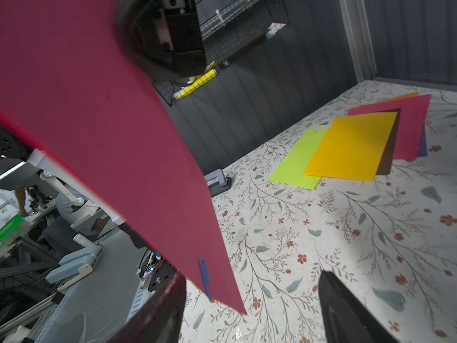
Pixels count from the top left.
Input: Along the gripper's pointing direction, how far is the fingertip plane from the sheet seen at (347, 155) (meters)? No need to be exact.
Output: 0.34
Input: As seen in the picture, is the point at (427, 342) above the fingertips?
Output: no
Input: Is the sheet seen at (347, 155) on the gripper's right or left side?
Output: right
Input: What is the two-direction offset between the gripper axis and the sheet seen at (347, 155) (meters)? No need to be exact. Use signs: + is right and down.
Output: 0.20, 0.08
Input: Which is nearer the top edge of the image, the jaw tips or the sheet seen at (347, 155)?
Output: the sheet seen at (347, 155)
